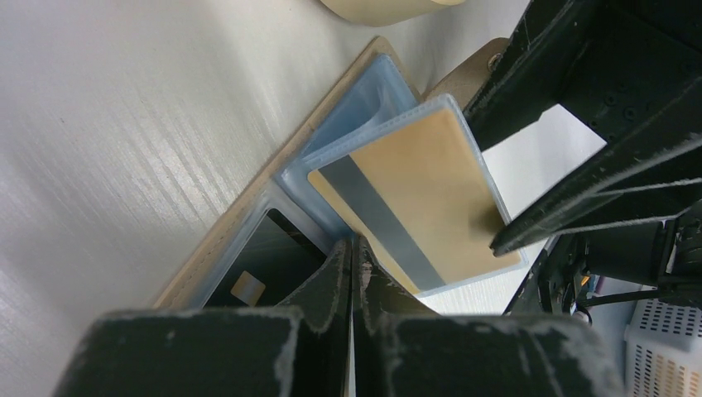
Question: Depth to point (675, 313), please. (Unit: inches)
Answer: 22.6 in

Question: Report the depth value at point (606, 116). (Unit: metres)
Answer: 0.155 m

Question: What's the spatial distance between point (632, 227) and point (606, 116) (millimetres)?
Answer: 236 mm

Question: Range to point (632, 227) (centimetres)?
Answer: 32.9 cm

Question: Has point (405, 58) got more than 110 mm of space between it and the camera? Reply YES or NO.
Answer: YES

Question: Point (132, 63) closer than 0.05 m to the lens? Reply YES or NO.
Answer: NO

